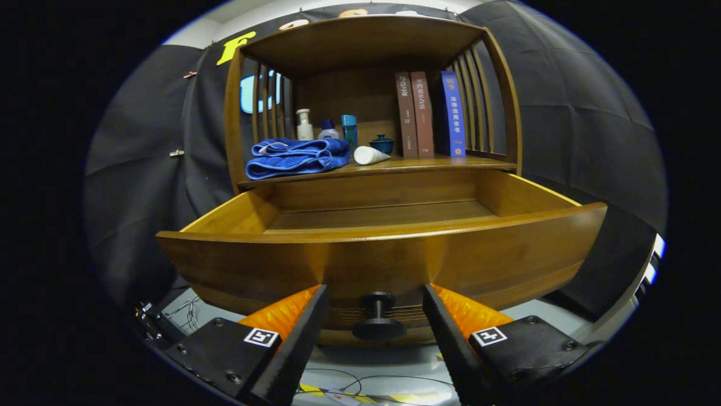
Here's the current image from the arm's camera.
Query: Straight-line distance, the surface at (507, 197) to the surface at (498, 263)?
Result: About 24.0 centimeters, straight-line.
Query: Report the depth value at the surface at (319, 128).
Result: 63.7 centimeters or so.
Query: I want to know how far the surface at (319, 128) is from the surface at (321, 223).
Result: They're about 40.5 centimeters apart.
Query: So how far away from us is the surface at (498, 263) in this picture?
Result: 12.3 centimeters, roughly.
